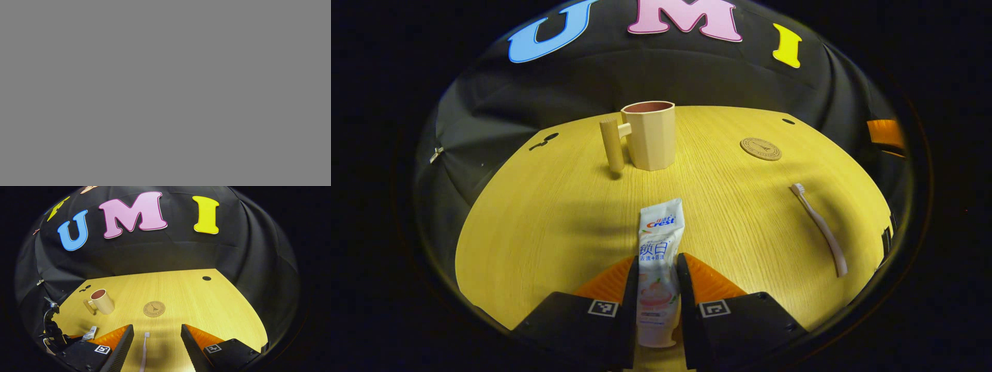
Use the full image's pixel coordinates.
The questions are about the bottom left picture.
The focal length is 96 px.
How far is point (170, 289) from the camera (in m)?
0.46
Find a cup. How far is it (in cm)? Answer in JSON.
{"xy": [102, 302], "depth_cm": 32.6}
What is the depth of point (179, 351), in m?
0.20
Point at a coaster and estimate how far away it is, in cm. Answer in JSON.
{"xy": [154, 309], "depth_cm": 36.5}
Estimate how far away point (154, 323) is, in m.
0.30
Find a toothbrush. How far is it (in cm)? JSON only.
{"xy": [144, 353], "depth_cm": 20.6}
